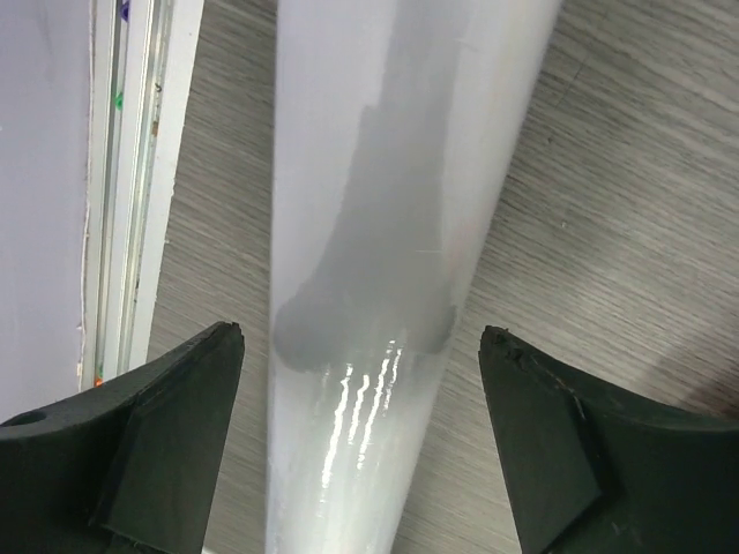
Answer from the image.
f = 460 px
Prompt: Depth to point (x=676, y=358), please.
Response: 6.8 inches

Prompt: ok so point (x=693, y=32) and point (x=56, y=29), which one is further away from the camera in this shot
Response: point (x=56, y=29)

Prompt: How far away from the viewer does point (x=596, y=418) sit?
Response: 3.0 inches

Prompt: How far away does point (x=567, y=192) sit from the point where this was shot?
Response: 6.0 inches

